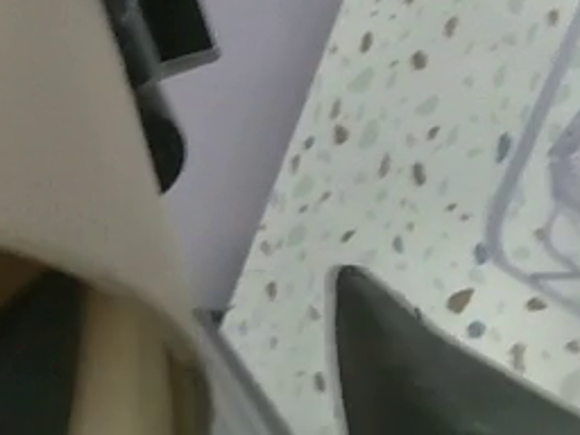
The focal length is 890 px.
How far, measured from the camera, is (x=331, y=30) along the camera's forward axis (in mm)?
851

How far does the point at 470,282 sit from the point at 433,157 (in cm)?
10.3

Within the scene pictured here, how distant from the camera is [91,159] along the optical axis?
0.397 ft

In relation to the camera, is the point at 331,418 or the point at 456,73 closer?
the point at 456,73

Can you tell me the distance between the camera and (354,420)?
0.125 metres

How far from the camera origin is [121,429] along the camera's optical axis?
14.4cm

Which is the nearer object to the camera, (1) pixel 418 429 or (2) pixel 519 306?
(1) pixel 418 429

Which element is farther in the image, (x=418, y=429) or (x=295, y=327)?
(x=295, y=327)

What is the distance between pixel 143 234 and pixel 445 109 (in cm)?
57.7

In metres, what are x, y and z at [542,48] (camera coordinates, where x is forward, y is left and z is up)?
(0.601, -0.166, 0.112)

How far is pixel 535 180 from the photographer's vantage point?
0.591 metres

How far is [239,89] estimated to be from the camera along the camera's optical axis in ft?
2.768

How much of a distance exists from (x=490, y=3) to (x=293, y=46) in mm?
244

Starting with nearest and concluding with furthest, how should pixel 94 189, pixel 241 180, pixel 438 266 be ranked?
1. pixel 94 189
2. pixel 438 266
3. pixel 241 180

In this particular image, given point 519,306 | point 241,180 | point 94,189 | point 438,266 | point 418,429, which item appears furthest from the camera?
point 241,180

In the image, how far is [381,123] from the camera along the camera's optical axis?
73.3cm

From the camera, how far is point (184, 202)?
87.8 centimetres

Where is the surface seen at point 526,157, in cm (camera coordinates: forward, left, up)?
(60.0, -15.5, 4.0)

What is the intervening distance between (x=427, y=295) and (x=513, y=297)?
83mm

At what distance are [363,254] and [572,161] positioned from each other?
33.2 centimetres

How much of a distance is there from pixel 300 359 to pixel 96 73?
0.655m

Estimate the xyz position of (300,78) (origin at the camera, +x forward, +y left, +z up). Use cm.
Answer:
(86.6, -0.9, 13.6)

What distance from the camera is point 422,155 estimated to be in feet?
2.253
